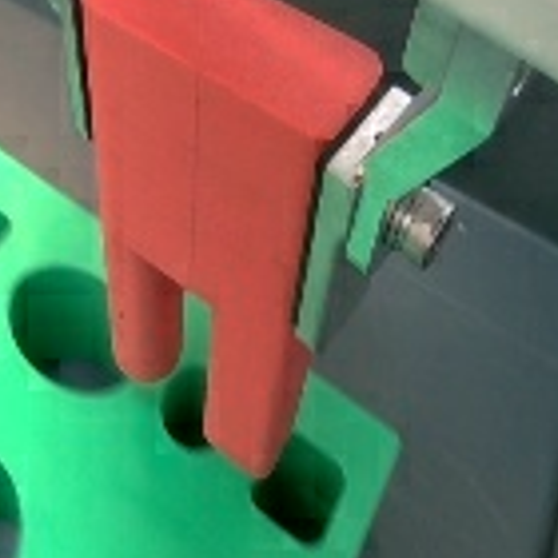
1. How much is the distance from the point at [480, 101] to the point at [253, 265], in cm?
About 5.4 cm.
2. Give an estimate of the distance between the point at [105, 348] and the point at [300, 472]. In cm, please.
About 9.3 cm.
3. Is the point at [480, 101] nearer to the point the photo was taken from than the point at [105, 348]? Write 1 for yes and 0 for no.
1
